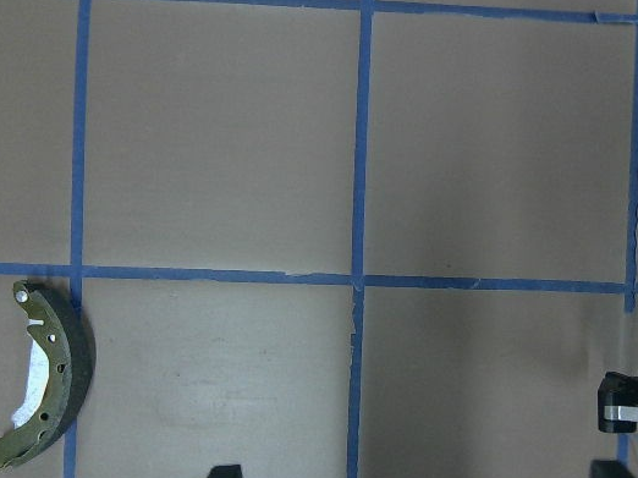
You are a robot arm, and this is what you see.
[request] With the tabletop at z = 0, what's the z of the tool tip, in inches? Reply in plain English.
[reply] I'd estimate 13.2 inches.
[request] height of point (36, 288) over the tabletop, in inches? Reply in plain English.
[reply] Its height is 0.7 inches.
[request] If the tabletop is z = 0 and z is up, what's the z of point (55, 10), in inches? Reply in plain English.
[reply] Its height is 0.0 inches.
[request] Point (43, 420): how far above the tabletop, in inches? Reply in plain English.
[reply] Its height is 0.6 inches.
